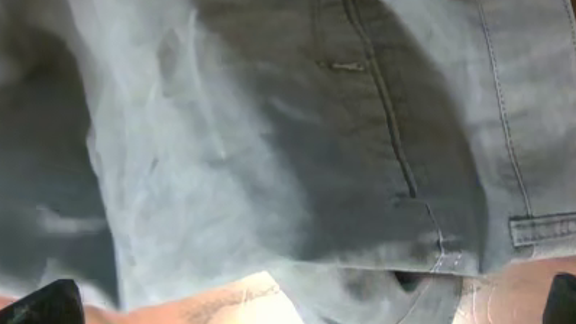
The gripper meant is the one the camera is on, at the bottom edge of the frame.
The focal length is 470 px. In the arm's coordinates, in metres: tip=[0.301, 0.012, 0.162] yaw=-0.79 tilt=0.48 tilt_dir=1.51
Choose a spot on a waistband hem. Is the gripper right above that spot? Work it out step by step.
Waistband hem: pixel (430, 305)
Where the gripper would land: (398, 205)
Error right in the picture ≈ 0.012 m
Error up in the picture ≈ -0.058 m
Picture right, in the arm's axes = (cos(yaw), sin(yaw)) = (cos(-0.79), sin(-0.79)) = (0.704, -0.710)
Picture up, in the arm's axes = (-sin(yaw), cos(yaw)) = (0.710, 0.704)
Move = error right × picture right + error up × picture up = 0.012 × (0.704, -0.710) + (-0.058) × (0.710, 0.704) = (-0.033, -0.049) m
Goal = tip + move = (0.301, 0.012) + (-0.033, -0.049) = (0.268, -0.037) m
Distance to move = √((-0.033)² + (-0.049)²) = 0.059 m
Lined up (within 0.02 m)? 0.059 ≥ 0.02, so no
